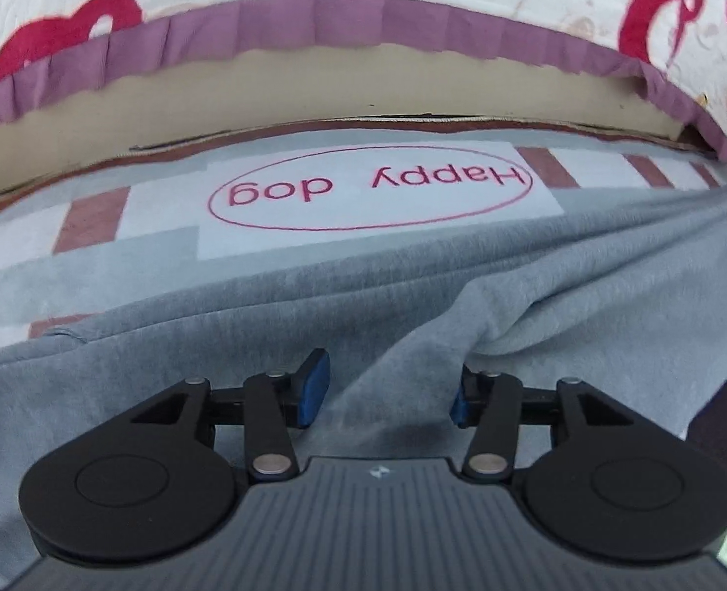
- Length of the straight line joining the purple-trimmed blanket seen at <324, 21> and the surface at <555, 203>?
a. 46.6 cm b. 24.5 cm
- b.
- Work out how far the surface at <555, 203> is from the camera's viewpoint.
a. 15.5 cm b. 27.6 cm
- b.
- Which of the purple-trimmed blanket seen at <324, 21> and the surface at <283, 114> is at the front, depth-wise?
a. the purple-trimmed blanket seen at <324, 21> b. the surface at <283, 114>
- a.
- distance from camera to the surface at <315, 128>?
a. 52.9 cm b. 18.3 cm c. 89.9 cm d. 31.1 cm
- d.
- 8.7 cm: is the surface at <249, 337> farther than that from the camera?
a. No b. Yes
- b.
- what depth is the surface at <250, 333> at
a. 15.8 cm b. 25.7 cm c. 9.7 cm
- a.
